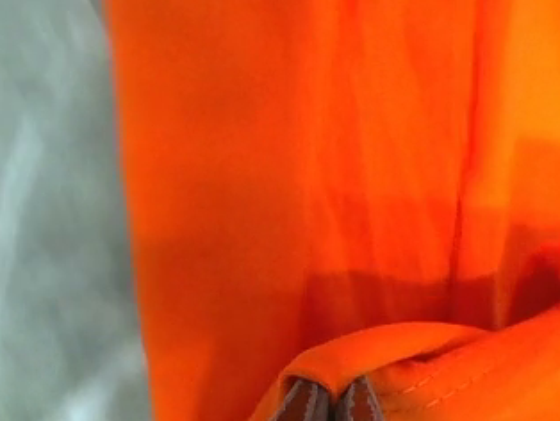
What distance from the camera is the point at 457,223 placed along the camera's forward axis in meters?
0.212

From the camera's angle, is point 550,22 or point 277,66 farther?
point 550,22

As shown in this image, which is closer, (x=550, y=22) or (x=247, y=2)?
(x=247, y=2)

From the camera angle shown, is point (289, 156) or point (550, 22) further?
point (550, 22)

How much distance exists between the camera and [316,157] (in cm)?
18.9

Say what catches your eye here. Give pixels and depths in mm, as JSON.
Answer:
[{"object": "orange t-shirt", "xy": [423, 138], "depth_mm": 200}]

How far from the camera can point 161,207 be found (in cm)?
17.9

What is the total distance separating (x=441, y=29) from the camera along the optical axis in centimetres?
19.5

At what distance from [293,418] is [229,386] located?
3.48 inches

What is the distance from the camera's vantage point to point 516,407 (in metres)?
0.178

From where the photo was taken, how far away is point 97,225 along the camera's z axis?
0.584 ft

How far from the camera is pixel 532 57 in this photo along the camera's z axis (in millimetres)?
208

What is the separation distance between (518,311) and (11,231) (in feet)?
0.500

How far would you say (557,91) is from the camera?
21.5cm

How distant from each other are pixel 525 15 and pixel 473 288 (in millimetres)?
82

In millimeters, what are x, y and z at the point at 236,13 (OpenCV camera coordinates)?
(-10, -46, 173)

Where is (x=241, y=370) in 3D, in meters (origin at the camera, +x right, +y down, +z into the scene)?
(-0.011, 0.045, 0.194)

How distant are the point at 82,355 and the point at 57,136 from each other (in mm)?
56
